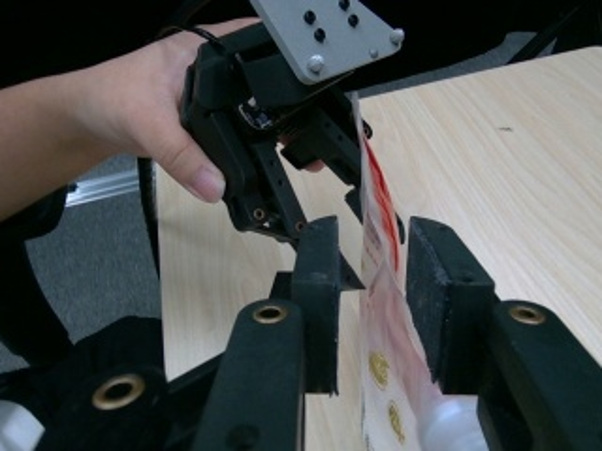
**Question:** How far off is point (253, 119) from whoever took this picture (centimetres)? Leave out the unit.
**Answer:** 19.1

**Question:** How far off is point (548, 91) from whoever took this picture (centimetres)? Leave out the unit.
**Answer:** 46.0

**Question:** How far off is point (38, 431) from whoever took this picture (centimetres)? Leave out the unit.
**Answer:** 34.2

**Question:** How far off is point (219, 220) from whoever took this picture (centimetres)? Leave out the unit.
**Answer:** 39.7

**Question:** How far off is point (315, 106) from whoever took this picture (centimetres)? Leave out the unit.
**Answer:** 22.0

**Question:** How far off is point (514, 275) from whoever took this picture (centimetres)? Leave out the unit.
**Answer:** 32.3

